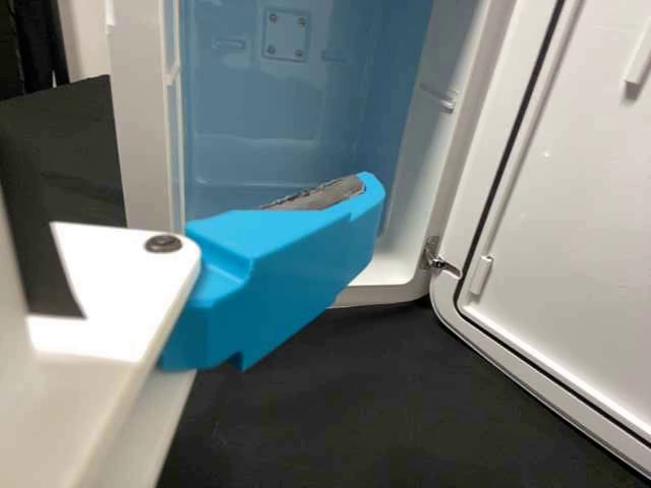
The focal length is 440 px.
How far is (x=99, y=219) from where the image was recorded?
1.677ft

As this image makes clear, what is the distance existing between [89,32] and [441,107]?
100.2 cm

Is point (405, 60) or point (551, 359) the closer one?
point (551, 359)

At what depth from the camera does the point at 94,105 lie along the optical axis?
900mm

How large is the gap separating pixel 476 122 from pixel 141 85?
23.4 cm

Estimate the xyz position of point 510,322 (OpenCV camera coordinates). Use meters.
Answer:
(0.142, 0.058, 0.335)

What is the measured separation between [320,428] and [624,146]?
0.251m

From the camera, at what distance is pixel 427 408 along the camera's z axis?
1.022ft

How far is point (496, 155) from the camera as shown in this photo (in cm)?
31.9

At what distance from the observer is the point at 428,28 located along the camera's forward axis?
0.370 m

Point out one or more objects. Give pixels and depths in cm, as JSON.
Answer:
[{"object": "chamber", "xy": [296, 113], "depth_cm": 50.7}]

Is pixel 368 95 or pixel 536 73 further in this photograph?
pixel 368 95

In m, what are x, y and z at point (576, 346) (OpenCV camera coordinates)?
(0.171, 0.068, 0.300)

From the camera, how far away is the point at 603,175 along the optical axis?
269mm

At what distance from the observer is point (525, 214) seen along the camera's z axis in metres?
0.312

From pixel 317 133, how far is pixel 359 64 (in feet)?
0.289

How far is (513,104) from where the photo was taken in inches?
11.98

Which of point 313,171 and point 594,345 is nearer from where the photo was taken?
point 594,345
